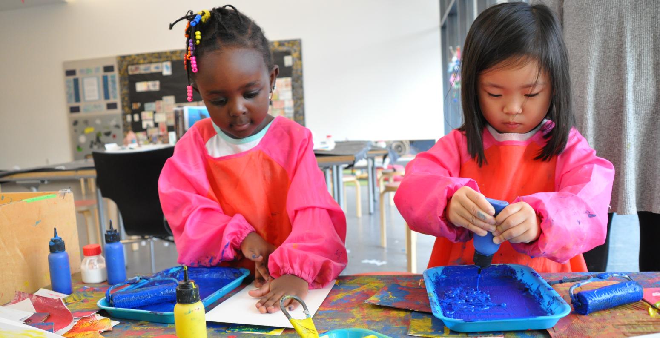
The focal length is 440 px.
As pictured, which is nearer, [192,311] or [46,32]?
[192,311]

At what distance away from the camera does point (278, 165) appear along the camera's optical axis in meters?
1.22

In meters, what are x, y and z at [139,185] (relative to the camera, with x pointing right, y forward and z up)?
(-1.07, 2.49, -0.09)

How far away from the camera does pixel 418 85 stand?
6539 mm

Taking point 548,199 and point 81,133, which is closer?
point 548,199

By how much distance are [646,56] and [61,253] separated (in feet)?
5.34

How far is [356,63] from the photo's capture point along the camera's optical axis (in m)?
6.61

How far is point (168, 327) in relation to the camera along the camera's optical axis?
80cm

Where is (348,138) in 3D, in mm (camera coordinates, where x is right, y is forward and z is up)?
(282, 6758, 463)

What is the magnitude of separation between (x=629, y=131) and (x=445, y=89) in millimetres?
5366

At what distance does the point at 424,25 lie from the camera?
6465 millimetres

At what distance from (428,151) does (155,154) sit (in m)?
1.77

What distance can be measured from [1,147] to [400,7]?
275 inches

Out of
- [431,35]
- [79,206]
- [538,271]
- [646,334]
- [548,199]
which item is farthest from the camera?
[431,35]

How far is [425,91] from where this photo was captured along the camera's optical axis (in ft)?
21.5

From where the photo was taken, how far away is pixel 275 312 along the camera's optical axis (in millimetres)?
835

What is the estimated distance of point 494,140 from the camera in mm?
1106

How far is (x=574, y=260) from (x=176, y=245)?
3.23ft

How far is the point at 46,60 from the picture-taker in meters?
7.28

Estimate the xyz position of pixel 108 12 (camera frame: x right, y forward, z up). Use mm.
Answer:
(-3543, 7102, 2508)

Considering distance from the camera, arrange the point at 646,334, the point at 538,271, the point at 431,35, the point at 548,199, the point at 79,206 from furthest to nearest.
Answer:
the point at 431,35 → the point at 79,206 → the point at 538,271 → the point at 548,199 → the point at 646,334

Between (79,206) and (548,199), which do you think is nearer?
(548,199)

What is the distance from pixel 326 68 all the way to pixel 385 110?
3.57 ft
